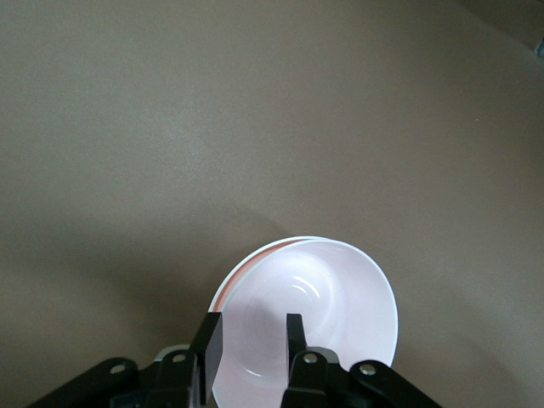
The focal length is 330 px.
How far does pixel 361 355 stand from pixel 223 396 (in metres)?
0.088

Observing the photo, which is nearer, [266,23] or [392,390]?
[392,390]

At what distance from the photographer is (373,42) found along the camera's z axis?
250 millimetres

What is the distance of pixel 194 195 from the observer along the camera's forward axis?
0.732 ft

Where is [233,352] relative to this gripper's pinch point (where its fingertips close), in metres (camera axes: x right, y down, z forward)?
(-0.016, 0.029, 0.042)

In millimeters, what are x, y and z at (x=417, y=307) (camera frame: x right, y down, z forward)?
(114, 80, 262)

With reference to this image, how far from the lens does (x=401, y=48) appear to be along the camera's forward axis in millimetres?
255

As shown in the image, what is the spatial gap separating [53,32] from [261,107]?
13.7 cm

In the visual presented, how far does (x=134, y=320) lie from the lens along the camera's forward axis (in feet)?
0.708

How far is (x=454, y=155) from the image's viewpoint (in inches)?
10.49

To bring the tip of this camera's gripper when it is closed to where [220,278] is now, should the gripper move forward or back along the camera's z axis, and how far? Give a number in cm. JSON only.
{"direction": "forward", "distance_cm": 6.4}

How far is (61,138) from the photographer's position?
0.205 metres

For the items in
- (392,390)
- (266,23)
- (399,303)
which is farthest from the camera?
(399,303)

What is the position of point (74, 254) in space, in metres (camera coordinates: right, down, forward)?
(-0.127, 0.030, 0.207)

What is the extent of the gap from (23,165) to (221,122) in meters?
0.125

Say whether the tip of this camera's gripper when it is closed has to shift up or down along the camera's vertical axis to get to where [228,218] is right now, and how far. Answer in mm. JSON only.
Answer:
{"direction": "up", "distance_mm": 55}

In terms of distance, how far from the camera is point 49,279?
0.671 ft

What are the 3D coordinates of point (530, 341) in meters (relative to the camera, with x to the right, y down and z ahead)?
(0.225, 0.118, 0.288)

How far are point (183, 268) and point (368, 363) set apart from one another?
0.146 meters

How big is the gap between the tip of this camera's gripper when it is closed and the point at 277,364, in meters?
0.067

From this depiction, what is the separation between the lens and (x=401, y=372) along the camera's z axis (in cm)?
25.9

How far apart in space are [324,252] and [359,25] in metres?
0.174

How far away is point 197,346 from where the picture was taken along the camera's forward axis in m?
0.128

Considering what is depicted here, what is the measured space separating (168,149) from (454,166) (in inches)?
8.75

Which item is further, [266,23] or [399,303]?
[399,303]

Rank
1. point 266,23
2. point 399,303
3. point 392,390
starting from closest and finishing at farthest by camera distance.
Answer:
point 392,390
point 266,23
point 399,303

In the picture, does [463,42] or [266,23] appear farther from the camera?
[463,42]
